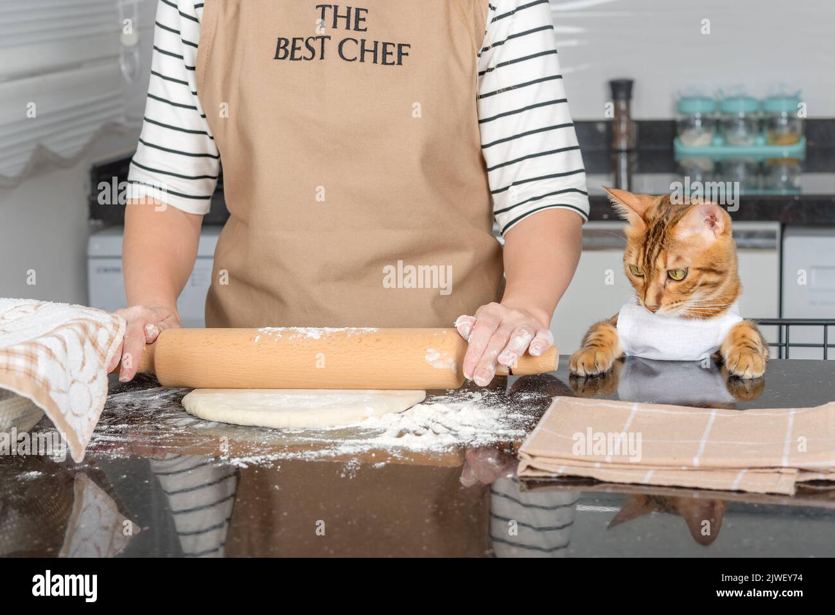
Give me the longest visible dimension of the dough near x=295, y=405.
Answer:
I'd say 0.2 m.
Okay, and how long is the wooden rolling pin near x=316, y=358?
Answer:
About 0.4 m, I think.
